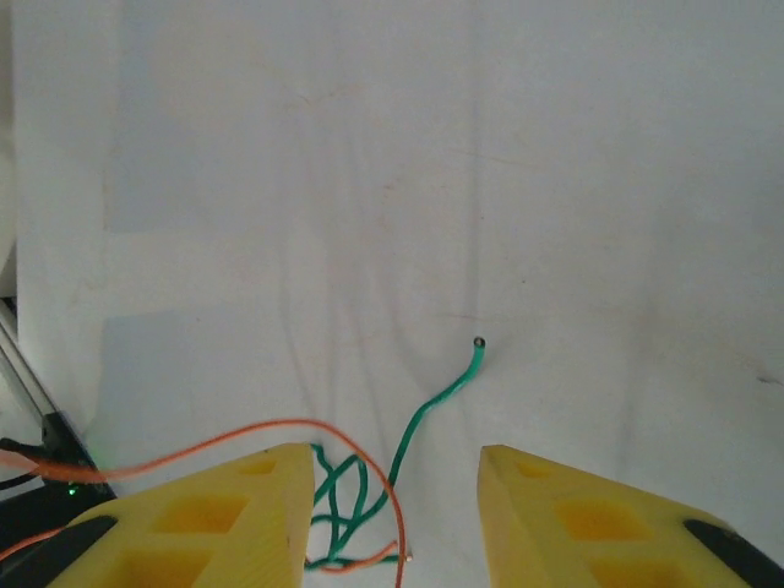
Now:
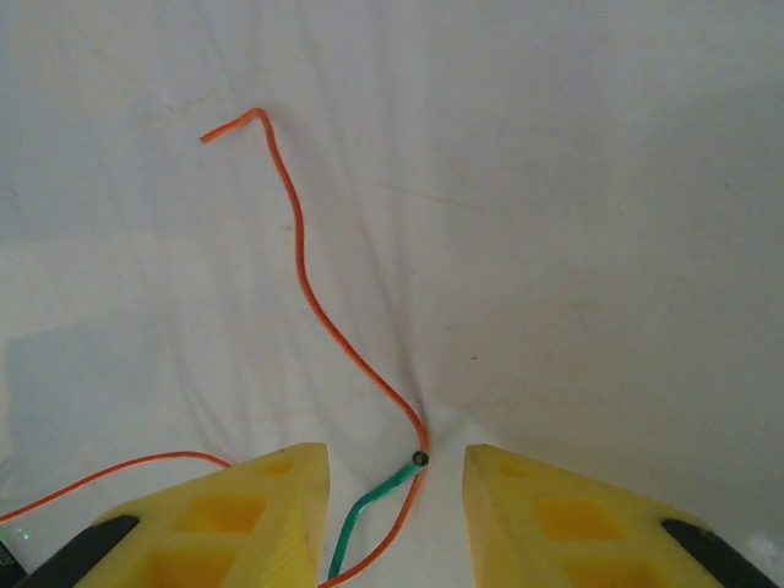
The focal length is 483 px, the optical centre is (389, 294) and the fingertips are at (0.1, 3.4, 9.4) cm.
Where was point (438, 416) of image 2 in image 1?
[493, 329]
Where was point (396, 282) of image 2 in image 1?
[467, 226]
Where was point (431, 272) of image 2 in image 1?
[496, 217]
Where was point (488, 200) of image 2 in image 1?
[543, 161]
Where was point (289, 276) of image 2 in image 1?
[384, 224]
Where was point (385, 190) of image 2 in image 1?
[464, 156]
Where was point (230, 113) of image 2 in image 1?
[353, 103]
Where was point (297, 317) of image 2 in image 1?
[386, 257]
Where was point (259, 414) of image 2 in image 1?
[345, 340]
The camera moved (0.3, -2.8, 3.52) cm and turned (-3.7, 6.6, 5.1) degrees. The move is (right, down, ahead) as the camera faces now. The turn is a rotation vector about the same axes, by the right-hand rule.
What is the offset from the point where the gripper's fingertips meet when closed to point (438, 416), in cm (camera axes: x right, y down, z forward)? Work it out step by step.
Match in image 1: (493, 329)
Lens distortion: small
Corrected for the turn = (493, 329) rotated by (3.7, -6.6, -5.1) degrees = (437, 291)
Disparity in y = 291 - 416 = -125 px
Pixels from centre = 291 - 294 = -3 px
Depth = (focal length × move down - pixels from centre × move ahead) / disparity = (483 × (-2.8) - (-3) × 3.52) / (-125) = (-1352.4 - (-10.56)) / (-125) = -1341.84 / (-125) = 10.7 cm
Right of the camera = (x - centre x) × depth / focal length = (438 - 389) × 10.7 / 483 = 1.1 cm
Down from the camera = (y - centre y) × depth / focal length = (416 - 294) × 10.7 / 483 = 2.7 cm
Offset = (right, down, depth) - fingertips = (1.1, 2.7, 10.7) - (0.1, 3.4, 9.4) = (1.0, -0.7, 1.3) cm
Would the fingertips close on that exact spot? maybe
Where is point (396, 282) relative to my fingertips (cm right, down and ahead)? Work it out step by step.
Match in image 1: (467, 226)
Lens distortion: small
Corrected for the turn = (467, 226) rotated by (3.7, -6.6, -5.1) degrees = (404, 191)
Disparity in y = 191 - 282 = -91 px
Pixels from centre = 191 - 294 = -103 px
Depth = (focal length × move down - pixels from centre × move ahead) / disparity = (483 × (-2.8) - (-103) × 3.52) / (-91) = (-1352.4 - (-362.56)) / (-91) = -989.84 / (-91) = 10.9 cm
Right of the camera = (x - centre x) × depth / focal length = (396 - 389) × 10.9 / 483 = 0.2 cm
Down from the camera = (y - centre y) × depth / focal length = (282 - 294) × 10.9 / 483 = -0.3 cm
Offset = (right, down, depth) - fingertips = (0.2, -0.3, 10.9) - (0.1, 3.4, 9.4) = (0.1, -3.7, 1.5) cm
Would the fingertips close on that exact spot? no
